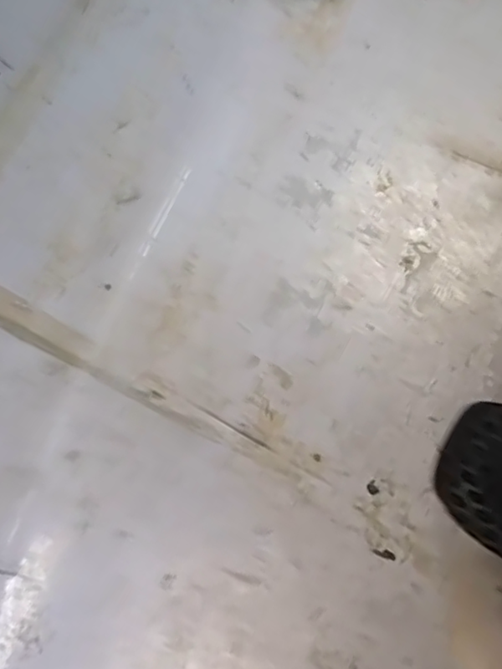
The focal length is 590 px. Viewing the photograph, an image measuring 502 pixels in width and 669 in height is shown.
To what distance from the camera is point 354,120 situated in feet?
0.988

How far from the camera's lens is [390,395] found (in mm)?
297

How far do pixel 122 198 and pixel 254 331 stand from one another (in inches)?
3.95

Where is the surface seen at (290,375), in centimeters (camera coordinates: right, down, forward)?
(2.1, 1.6, 30.3)

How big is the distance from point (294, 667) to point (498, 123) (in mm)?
280

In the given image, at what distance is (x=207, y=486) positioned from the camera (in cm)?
30.4

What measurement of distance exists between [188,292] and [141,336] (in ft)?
0.104

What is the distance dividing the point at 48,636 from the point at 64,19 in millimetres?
315

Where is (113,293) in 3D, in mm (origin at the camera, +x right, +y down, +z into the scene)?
(-69, -25, 311)

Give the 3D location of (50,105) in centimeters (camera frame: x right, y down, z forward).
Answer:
(-11.1, -13.0, 31.9)

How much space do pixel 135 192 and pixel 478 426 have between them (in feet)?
0.703

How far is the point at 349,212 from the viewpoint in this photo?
0.991 feet

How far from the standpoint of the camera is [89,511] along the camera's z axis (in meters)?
0.310

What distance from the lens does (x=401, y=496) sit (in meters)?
0.297

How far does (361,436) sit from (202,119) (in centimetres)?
18.4

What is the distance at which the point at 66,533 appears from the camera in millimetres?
310

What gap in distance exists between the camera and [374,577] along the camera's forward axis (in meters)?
0.297

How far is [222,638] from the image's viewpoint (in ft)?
0.993
